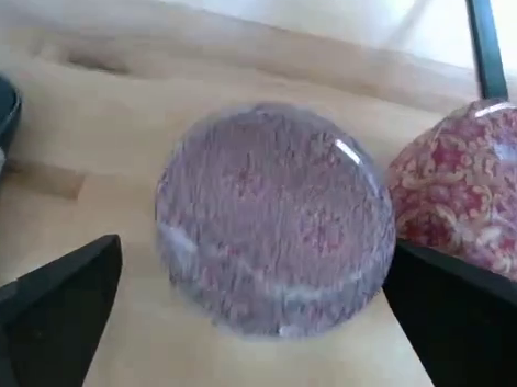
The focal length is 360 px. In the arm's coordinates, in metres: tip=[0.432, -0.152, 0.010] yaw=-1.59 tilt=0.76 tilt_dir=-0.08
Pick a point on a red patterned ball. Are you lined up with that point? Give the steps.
Red patterned ball: pixel (501, 195)
Where the gripper would land if lowered straight down: (252, 251)
Error right in the picture ≈ 0.059 m
Error up in the picture ≈ 0.009 m
Picture right, in the arm's axes = (cos(yaw), sin(yaw)) = (cos(-1.59), sin(-1.59)) = (-0.019, -1.000)
Picture up, in the arm's axes = (-sin(yaw), cos(yaw)) = (1.000, -0.019)
Move = error right × picture right + error up × picture up = 0.059 × (-0.019, -1.000) + 0.009 × (1.000, -0.019) = (0.008, -0.059) m
New position = tip + move = (0.432, -0.152) + (0.008, -0.059) = (0.440, -0.211) m
Distance to move = √(0.008² + (-0.059)²) = 0.060 m
Lined up (within 0.02 m)? 0.060 ≥ 0.02, so no
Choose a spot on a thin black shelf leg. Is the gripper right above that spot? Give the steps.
Thin black shelf leg: pixel (484, 42)
Where the gripper would land if lowered straight down: (252, 251)
Error right in the picture ≈ 0.125 m
Error up in the picture ≈ 0.114 m
Picture right, in the arm's axes = (cos(yaw), sin(yaw)) = (cos(-1.59), sin(-1.59)) = (-0.019, -1.000)
Picture up, in the arm's axes = (-sin(yaw), cos(yaw)) = (1.000, -0.019)
Move = error right × picture right + error up × picture up = 0.125 × (-0.019, -1.000) + 0.114 × (1.000, -0.019) = (0.112, -0.127) m
New position = tip + move = (0.432, -0.152) + (0.112, -0.127) = (0.544, -0.279) m
Distance to move = √(0.112² + (-0.127)²) = 0.169 m
Lined up (within 0.02 m)? 0.169 ≥ 0.02, so no
